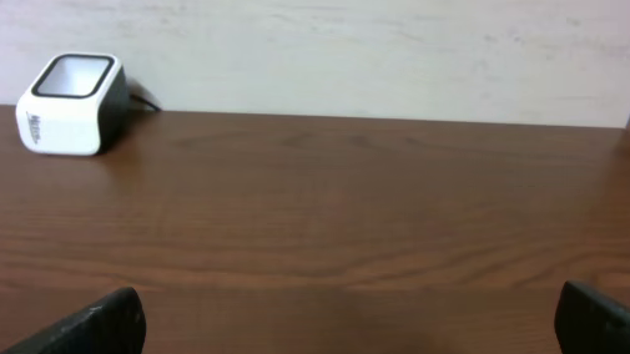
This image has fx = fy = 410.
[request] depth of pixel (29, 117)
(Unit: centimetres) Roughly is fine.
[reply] 46 centimetres
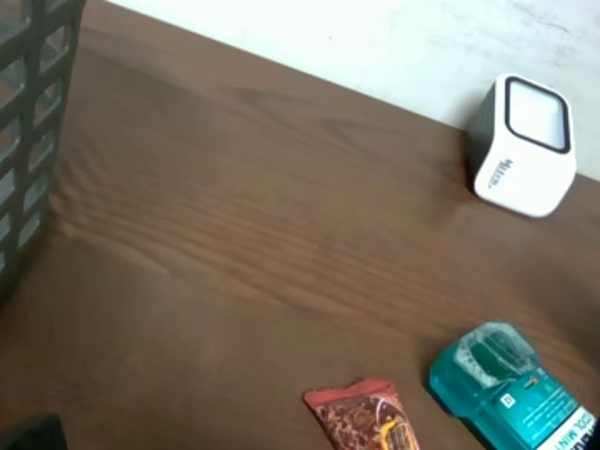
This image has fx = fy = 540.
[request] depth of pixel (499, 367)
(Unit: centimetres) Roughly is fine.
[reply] 30 centimetres
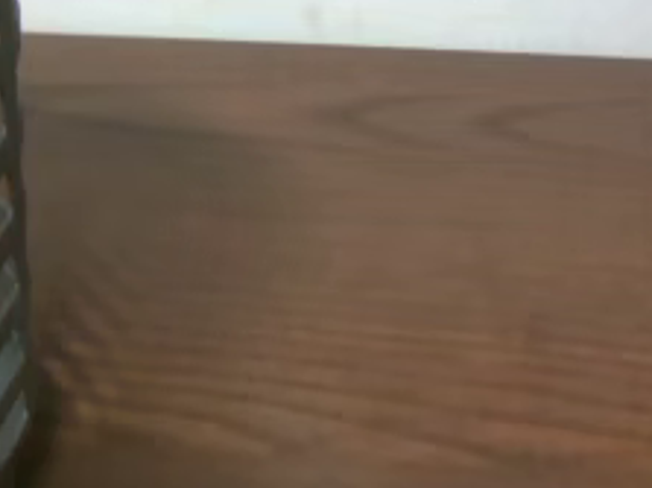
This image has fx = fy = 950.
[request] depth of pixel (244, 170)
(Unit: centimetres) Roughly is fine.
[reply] 48 centimetres
